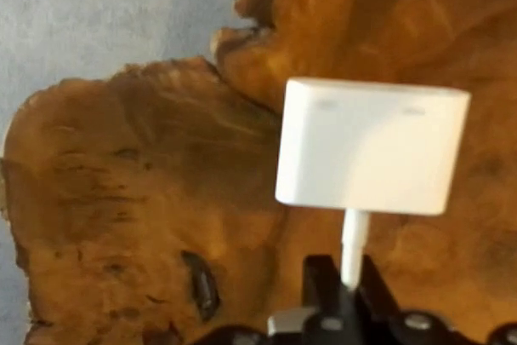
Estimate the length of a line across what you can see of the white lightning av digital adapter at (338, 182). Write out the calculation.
Physical size: about 3.7 cm
Edges: (277, 176), (448, 195)
Size in the image = sqrt((448 - 277)^2 + (195 - 176)^2) = 172 px
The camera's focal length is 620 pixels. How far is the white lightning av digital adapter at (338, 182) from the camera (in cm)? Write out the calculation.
Distance from the camera = focal length * physical size / size in the image = 620 * 3.7 / 172 = 13.3 cm
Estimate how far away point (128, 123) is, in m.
0.191
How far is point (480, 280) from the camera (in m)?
0.221
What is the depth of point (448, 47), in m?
0.195
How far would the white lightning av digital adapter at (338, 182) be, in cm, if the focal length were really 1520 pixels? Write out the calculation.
Distance from the camera = focal length * physical size / size in the image = 1520 * 3.7 / 172 = 32.7 cm
